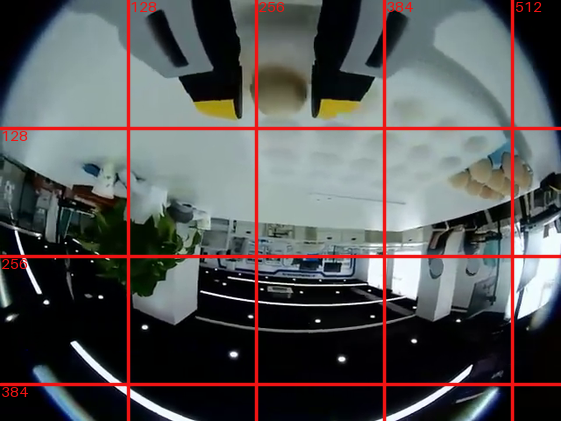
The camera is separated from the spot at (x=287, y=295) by 17.0 ft.
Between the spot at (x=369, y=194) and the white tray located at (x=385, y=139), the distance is 1.0 ft.
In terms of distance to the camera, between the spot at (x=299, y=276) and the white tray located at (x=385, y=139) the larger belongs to the spot at (x=299, y=276).
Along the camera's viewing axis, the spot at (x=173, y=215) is 2.3 ft out.
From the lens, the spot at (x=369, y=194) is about 1.4 ft away.
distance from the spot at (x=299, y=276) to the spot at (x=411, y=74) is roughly 19.4 ft
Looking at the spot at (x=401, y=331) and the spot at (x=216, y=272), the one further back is the spot at (x=216, y=272).
